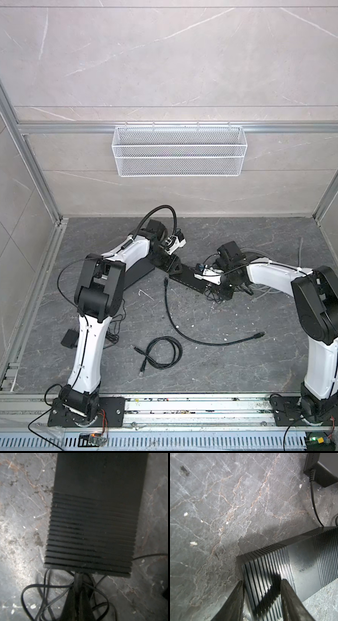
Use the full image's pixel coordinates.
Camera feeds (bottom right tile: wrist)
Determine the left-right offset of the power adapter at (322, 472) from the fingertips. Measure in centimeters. right by 8.6
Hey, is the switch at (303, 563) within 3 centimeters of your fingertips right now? no
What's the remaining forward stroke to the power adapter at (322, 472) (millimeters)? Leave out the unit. 91
